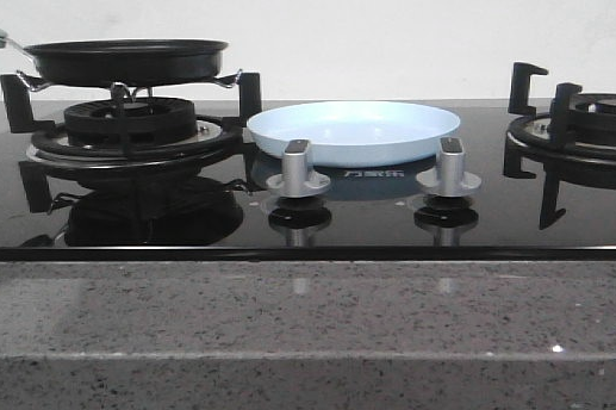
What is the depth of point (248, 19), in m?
0.757
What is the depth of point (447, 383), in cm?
23.8
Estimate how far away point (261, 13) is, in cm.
75.4
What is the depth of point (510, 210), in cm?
83.6
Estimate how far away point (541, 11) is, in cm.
74.5
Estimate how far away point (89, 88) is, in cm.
79.9
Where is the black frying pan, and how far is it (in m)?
(101, 62), 0.442 m
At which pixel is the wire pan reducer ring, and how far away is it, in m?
(41, 85), 0.504 m
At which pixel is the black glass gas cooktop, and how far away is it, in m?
(455, 204), 0.362 m
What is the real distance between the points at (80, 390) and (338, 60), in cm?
62.1
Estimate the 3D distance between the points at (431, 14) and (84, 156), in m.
0.482
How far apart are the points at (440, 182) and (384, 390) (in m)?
0.153
